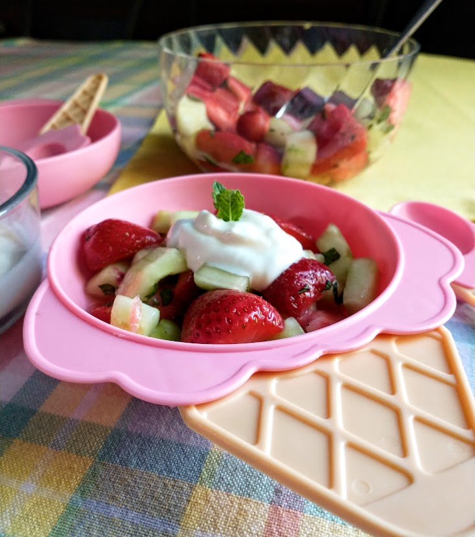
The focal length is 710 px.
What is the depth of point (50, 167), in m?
0.32
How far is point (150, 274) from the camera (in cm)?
26.3
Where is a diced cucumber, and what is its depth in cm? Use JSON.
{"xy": [151, 272], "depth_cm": 26.3}
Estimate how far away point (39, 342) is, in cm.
22.4
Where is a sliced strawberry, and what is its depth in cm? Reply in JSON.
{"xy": [229, 319], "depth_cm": 23.5}
